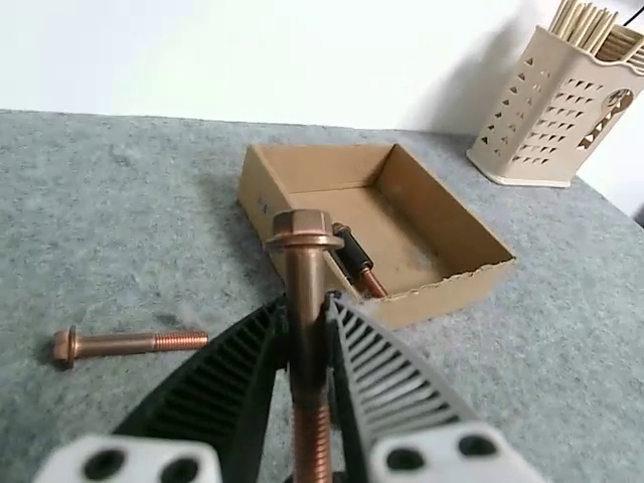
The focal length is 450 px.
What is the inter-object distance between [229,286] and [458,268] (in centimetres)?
18.5

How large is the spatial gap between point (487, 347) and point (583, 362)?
0.082 meters

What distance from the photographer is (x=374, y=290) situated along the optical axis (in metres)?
0.315

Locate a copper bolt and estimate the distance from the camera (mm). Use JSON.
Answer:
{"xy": [304, 273], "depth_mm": 110}

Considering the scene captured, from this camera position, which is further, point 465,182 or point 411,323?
point 465,182

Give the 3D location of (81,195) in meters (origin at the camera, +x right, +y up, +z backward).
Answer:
(-0.167, 0.031, -0.316)

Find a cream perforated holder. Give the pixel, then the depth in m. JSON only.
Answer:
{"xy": [564, 101], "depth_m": 0.474}

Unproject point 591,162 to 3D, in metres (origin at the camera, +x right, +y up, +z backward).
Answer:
(0.447, 0.130, -0.758)

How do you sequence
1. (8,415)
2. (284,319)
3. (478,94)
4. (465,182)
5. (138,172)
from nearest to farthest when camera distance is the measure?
1. (284,319)
2. (8,415)
3. (138,172)
4. (465,182)
5. (478,94)

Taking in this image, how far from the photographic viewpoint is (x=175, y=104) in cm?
42.3

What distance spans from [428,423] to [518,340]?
11.61 inches

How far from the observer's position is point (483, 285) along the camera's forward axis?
1.075ft

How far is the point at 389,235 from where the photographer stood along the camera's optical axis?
1.273 ft

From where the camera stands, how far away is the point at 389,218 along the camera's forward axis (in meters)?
0.406

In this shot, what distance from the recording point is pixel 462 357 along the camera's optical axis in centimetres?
30.8

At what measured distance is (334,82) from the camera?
1.562 feet

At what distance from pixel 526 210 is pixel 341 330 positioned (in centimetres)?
45.9

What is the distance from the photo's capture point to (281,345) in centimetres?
11.2

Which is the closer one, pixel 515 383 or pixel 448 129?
pixel 515 383
